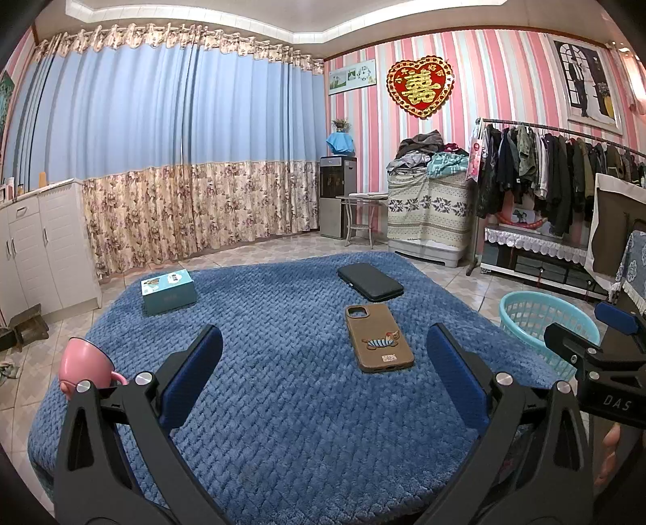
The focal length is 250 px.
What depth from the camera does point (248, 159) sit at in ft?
8.388

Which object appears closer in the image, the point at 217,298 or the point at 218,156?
the point at 217,298

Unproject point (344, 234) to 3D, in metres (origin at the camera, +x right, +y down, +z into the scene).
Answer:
(0.261, -0.290, 3.100)

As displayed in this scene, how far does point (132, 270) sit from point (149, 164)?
3.346ft

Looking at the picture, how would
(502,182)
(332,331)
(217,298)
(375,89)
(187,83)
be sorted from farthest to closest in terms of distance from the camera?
(375,89) → (187,83) → (502,182) → (217,298) → (332,331)

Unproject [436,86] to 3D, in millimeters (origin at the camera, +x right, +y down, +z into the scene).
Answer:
(1239, -1864, 2048)

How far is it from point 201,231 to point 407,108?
266.2 cm

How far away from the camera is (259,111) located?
2.469 m

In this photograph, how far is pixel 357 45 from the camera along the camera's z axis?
2429 mm

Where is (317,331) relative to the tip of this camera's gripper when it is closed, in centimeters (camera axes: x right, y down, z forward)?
(-0.8, 7.9, 24.2)

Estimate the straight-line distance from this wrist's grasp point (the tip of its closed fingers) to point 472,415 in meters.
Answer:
0.089

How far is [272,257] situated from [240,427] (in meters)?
2.273

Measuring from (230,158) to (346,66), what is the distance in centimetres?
206.5

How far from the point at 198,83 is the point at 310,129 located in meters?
1.602

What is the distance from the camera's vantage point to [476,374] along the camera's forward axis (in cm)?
6.7

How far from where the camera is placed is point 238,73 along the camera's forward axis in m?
2.145

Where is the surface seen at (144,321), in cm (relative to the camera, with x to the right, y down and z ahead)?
(-32.0, 11.5, 35.2)

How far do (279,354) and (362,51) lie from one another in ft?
11.977

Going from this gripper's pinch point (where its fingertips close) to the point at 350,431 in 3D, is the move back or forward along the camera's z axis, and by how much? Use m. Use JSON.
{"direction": "forward", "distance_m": 0.069}

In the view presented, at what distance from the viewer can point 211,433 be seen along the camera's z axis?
18.6 centimetres

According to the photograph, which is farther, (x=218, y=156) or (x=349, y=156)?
(x=349, y=156)

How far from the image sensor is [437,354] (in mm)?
95

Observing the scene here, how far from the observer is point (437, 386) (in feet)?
0.811

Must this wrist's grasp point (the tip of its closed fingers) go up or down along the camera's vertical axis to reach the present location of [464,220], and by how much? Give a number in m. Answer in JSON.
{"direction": "up", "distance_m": 0.356}

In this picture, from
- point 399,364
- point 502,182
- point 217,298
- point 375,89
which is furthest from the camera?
point 375,89

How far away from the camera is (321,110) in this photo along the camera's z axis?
10.084ft

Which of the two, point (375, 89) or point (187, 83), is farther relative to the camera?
point (375, 89)
